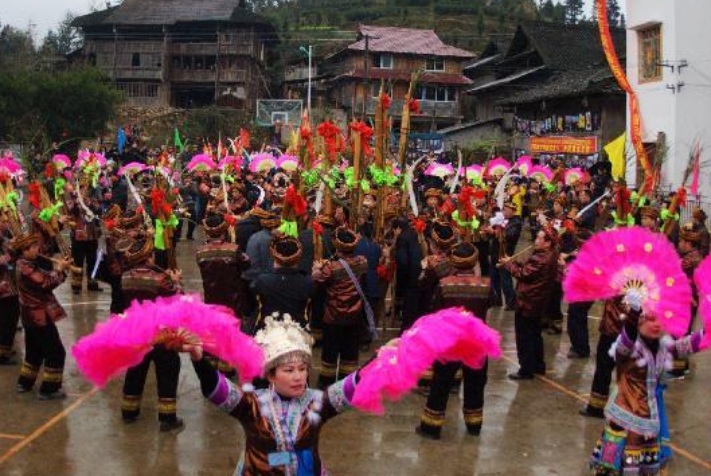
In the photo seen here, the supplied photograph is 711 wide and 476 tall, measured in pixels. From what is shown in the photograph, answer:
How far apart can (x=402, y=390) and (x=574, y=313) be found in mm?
7360

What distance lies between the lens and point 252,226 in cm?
1235

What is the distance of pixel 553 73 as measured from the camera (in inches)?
1504

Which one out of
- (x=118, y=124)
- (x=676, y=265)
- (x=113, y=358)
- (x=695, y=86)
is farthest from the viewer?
(x=118, y=124)

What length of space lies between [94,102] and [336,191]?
2701 centimetres

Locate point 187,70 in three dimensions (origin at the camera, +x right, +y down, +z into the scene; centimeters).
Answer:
(-924, -918, 5080)

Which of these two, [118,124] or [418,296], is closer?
[418,296]

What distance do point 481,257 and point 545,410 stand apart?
17.9ft

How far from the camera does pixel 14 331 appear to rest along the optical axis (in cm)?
1000

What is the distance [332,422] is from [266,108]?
3665cm

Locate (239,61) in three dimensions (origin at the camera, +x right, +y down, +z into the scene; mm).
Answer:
(-6326, -9604, 50698)

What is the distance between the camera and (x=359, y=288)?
9104 mm

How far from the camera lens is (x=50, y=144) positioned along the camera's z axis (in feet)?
113

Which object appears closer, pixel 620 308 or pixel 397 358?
pixel 397 358

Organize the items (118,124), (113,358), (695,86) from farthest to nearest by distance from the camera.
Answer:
(118,124) > (695,86) > (113,358)

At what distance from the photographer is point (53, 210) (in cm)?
922

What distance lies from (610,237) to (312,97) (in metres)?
44.9

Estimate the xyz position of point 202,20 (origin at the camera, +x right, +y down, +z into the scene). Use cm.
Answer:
(-832, -1173, 5036)

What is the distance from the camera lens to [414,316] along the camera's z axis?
11133mm

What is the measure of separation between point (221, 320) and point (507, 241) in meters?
10.6

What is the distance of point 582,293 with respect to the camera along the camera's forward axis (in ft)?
21.0

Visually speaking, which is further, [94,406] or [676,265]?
[94,406]

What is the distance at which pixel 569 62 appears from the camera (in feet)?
126
